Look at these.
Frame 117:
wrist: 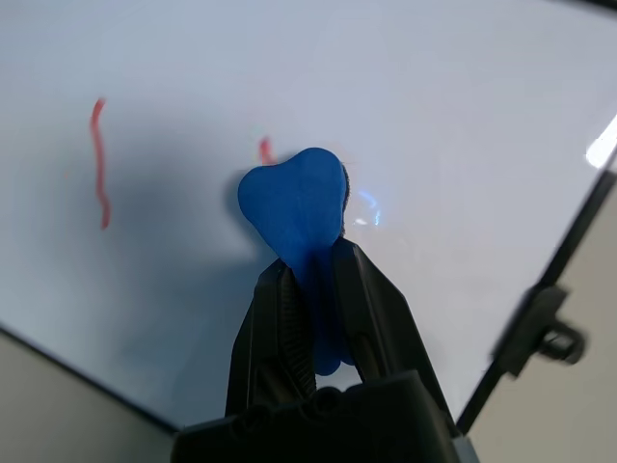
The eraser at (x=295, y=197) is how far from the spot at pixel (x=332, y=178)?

about 13 millimetres

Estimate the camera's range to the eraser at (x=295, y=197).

about 125 millimetres

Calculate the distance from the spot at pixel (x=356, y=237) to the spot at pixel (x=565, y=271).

about 83 millimetres

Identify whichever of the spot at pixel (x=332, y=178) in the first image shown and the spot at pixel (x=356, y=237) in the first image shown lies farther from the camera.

the spot at pixel (x=356, y=237) in the first image shown

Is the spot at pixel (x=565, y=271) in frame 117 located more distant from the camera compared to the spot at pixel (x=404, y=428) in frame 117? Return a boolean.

true

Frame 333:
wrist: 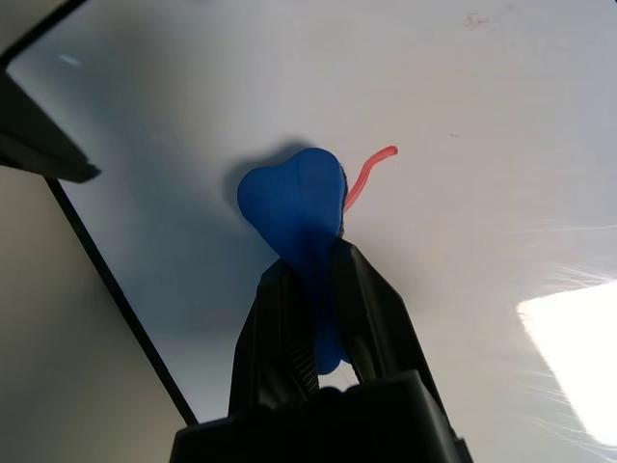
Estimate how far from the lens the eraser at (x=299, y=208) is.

about 129 millimetres

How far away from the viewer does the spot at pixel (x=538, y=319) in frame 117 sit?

about 151 millimetres

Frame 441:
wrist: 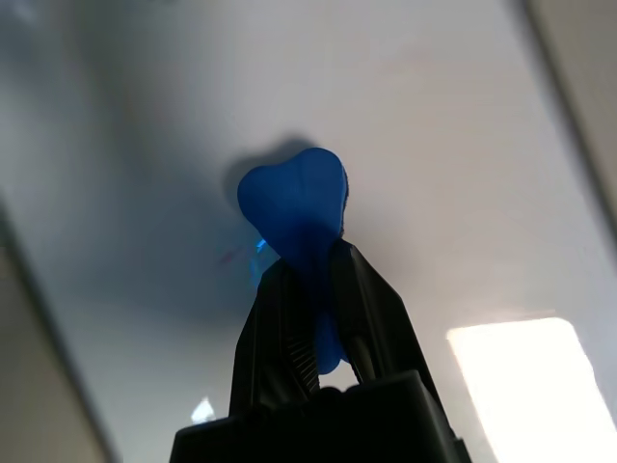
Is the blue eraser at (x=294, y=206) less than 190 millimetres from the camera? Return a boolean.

true

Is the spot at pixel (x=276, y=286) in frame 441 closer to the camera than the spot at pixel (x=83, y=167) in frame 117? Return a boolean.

true

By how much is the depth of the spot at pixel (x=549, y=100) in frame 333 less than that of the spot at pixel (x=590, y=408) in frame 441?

28 millimetres

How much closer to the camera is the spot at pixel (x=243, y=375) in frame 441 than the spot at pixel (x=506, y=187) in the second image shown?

54 millimetres

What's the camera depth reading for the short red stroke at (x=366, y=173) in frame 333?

about 149 millimetres

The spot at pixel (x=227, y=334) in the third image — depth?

about 161 millimetres

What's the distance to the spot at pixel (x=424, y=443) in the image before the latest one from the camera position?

about 57 millimetres

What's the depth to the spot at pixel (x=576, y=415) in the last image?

about 165 millimetres

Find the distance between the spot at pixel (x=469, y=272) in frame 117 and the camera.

about 150 millimetres

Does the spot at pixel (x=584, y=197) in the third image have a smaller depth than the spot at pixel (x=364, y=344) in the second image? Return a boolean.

false

